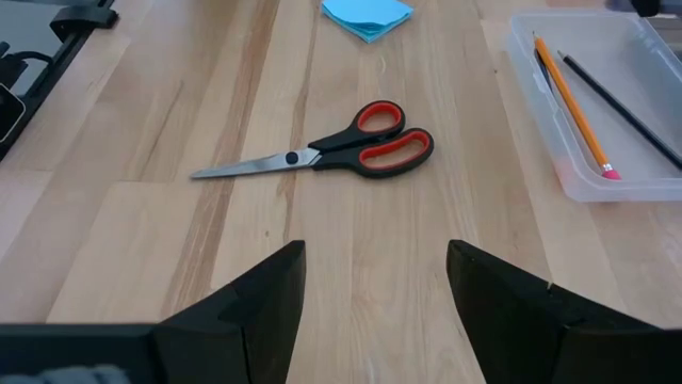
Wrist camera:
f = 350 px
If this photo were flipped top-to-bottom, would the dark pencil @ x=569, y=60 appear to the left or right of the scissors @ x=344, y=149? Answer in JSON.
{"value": "right"}

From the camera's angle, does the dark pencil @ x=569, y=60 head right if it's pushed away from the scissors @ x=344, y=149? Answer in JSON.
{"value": "yes"}

